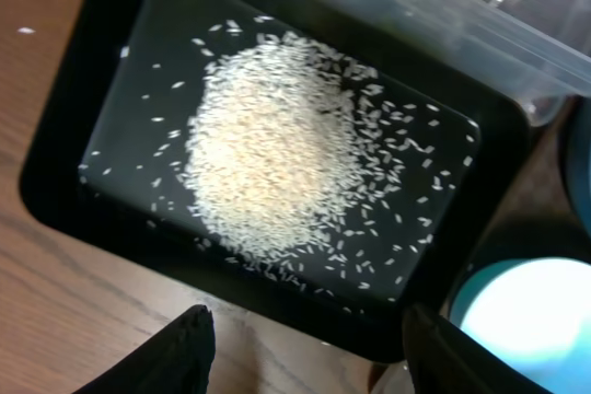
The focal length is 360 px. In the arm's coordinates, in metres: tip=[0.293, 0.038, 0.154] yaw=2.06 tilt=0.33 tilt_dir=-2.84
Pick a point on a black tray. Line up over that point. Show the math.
Black tray: at (104, 219)
Where the gripper would land: (290, 214)
Offset right in the image ≈ -0.130 m
Offset up in the image ≈ -0.002 m
Image right, in the arm's axes = (cos(yaw), sin(yaw)) = (cos(2.06), sin(2.06)) = (-0.470, 0.883)
Image up, in the arm's axes = (-sin(yaw), cos(yaw)) = (-0.883, -0.470)
Move = offset right × image right + offset up × image up = -0.130 × (-0.470, 0.883) + (-0.002) × (-0.883, -0.470) = (0.063, -0.114) m
New position = tip + move = (0.293, 0.038) + (0.063, -0.114) = (0.356, -0.076) m
Distance to move = √(0.063² + (-0.114)²) = 0.130 m
Lined up to begin with (within 0.02 m)? 0.130 ≥ 0.02, so no
